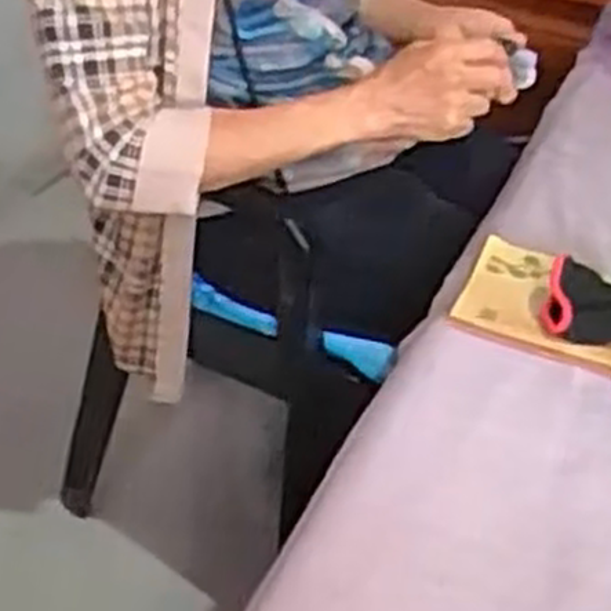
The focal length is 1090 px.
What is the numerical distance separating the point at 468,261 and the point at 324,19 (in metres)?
0.311

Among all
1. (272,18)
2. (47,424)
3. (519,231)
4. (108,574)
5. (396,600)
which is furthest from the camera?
(47,424)

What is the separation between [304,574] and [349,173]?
0.577m

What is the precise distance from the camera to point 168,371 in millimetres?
1080

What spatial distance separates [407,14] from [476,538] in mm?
767

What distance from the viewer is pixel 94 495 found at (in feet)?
4.316

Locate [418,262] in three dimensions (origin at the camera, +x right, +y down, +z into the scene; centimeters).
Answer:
(10.2, -3.8, 98.6)

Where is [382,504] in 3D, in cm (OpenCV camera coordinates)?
(3.9, 10.0, 54.4)

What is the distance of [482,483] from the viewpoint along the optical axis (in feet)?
1.853

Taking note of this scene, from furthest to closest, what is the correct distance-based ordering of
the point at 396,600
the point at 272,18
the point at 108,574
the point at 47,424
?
the point at 47,424, the point at 108,574, the point at 272,18, the point at 396,600

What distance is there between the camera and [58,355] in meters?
1.608

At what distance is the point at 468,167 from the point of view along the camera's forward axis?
3.457 ft

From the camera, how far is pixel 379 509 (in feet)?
1.773

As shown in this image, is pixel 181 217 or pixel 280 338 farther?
pixel 280 338

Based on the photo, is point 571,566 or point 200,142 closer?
point 571,566

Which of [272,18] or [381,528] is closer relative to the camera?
[381,528]

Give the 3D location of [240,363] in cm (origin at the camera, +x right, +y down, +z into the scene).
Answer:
(-6.4, 5.7, 106.8)

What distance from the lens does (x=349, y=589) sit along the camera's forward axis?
492 mm

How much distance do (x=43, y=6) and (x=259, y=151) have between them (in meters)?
0.200

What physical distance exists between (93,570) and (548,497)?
796mm

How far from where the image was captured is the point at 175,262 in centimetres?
97.8

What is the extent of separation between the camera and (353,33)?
102.6 centimetres

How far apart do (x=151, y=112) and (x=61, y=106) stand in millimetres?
69
